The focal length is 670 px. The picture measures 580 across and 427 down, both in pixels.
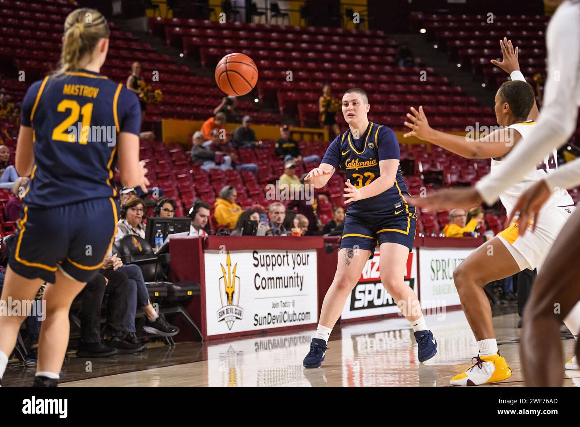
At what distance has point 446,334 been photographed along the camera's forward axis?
7.80 meters

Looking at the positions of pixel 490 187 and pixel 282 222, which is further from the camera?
pixel 282 222

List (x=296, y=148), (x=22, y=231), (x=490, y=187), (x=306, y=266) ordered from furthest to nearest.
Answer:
(x=296, y=148) > (x=306, y=266) > (x=22, y=231) > (x=490, y=187)

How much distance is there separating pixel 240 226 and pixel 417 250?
3.23 metres

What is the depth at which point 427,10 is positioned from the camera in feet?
97.9

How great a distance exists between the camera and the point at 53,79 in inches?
127

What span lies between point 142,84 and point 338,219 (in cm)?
657

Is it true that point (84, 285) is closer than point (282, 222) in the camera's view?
Yes

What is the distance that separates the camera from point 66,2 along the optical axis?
2127 cm

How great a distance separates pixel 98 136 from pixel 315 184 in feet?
7.94

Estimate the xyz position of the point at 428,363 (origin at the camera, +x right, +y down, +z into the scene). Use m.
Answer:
(1.15, 1.25, 5.55)

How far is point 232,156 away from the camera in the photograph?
1402 cm

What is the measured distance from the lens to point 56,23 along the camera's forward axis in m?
19.4

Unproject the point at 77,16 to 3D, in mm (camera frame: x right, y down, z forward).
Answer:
(-1035, -961, 3252)

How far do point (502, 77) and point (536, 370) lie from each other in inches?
958

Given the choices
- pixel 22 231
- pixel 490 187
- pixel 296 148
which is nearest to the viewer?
pixel 490 187

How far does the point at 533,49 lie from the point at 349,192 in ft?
76.5

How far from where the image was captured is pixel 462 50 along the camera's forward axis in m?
26.4

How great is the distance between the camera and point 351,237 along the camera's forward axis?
5.52 metres

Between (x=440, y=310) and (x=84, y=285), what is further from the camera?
(x=440, y=310)

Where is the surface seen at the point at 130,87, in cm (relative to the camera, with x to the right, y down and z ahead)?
(-351, -277, 1467)

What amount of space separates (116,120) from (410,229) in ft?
9.96
